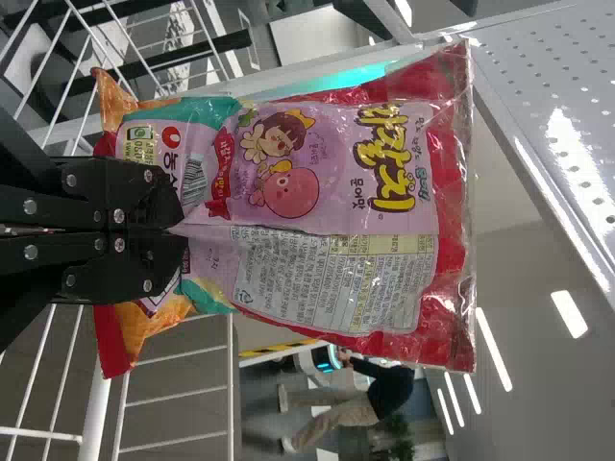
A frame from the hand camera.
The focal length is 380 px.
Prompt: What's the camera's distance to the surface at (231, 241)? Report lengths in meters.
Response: 0.171 m

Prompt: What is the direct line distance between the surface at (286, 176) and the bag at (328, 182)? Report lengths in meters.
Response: 0.020 m

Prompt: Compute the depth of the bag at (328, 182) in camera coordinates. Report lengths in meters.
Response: 0.173 m

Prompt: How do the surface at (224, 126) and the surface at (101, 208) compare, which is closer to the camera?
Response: The surface at (101, 208)

